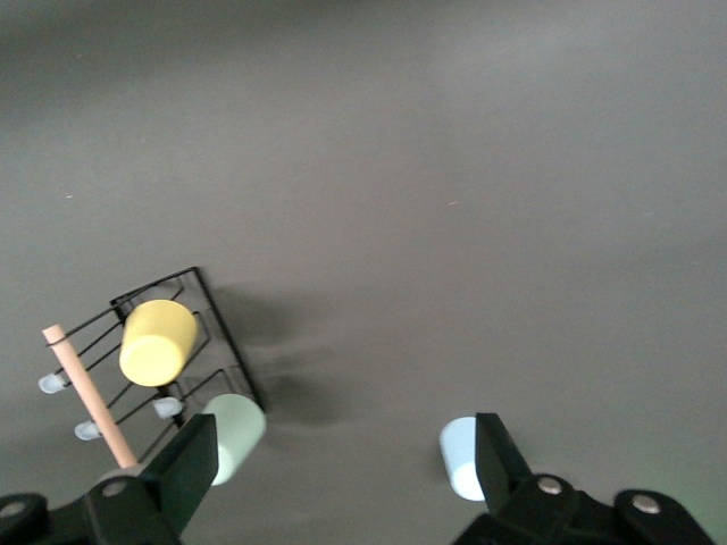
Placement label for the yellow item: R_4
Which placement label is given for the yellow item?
The yellow item's placement label is R_4.
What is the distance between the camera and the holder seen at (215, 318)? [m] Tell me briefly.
Somewhere near 0.584 meters.
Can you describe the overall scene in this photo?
A black wire rack with a light wooden bar stands on a plain grey surface, with a yellow cup and a pale green cup on it. A pale blue cup-like object sits apart to the right. Black gripper parts reach in from the bottom edge.
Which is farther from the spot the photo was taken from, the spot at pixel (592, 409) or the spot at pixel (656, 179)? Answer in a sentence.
The spot at pixel (592, 409) is further.
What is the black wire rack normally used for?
It is normally used for holding or drying items such as cups.
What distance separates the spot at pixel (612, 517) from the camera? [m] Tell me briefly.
Close to 0.099 meters.
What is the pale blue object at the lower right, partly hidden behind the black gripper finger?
It looks like a cup.
